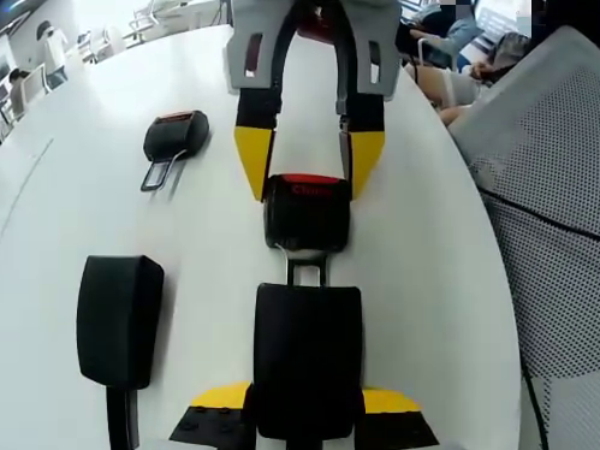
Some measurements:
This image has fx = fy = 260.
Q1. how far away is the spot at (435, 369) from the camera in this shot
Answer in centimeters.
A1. 11.7

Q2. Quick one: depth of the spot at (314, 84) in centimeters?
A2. 26.2

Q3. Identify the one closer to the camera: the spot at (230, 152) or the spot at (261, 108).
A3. spot at (261, 108)

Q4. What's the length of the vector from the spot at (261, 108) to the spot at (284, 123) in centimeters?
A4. 8.8

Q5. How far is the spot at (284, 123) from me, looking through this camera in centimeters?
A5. 21.6

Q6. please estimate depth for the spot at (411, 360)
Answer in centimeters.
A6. 12.0

